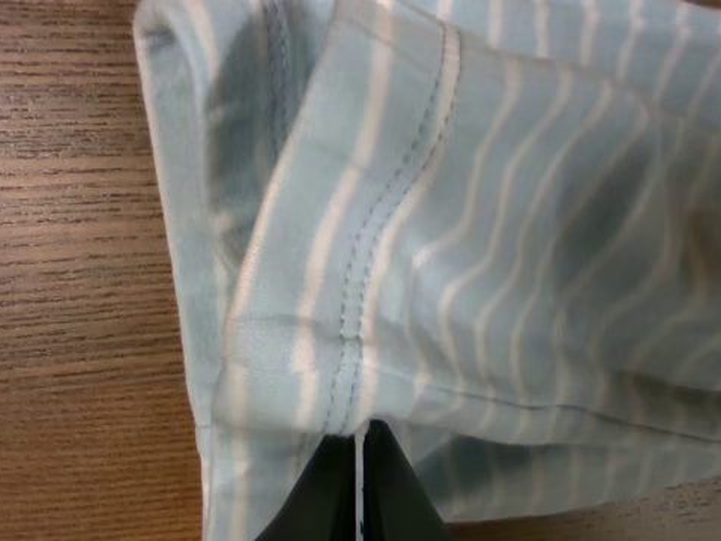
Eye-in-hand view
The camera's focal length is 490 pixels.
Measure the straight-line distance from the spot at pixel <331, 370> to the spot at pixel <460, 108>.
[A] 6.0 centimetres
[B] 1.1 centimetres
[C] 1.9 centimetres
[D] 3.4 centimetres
[A]
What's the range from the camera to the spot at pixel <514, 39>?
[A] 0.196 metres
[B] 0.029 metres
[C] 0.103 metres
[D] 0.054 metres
[C]
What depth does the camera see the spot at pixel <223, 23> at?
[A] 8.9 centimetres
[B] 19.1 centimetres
[A]
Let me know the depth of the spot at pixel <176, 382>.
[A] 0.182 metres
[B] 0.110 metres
[B]
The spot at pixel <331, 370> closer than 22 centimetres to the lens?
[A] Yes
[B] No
[A]
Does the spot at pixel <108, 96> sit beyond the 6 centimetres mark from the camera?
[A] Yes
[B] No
[A]
